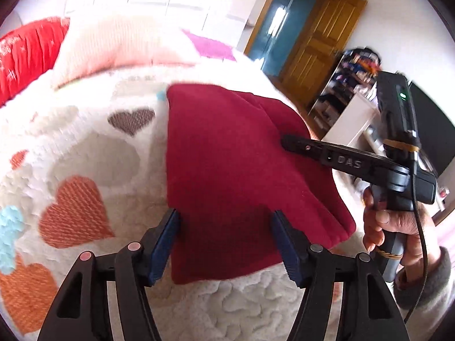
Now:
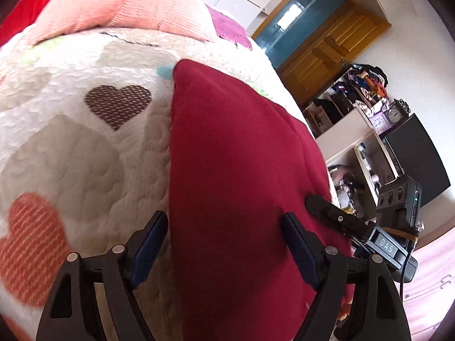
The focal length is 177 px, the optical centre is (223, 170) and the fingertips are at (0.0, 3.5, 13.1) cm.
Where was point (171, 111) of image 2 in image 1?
[168, 123]
